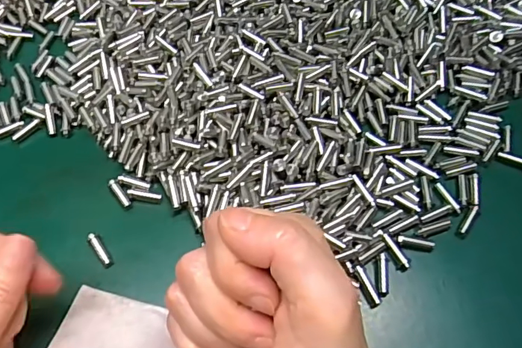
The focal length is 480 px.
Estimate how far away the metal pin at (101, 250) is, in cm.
26.9
